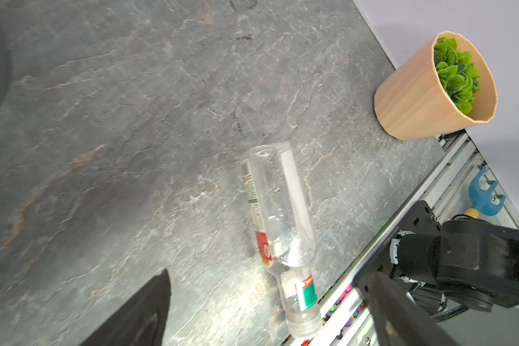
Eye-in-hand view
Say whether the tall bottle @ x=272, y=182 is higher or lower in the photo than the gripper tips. Higher.
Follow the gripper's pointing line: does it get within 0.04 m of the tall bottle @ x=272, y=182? No.
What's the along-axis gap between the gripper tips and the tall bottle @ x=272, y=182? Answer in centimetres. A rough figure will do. 16
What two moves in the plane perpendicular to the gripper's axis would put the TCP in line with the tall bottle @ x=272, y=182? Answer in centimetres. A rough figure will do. right: 1 and down: 5
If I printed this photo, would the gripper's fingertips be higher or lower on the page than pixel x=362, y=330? Higher.
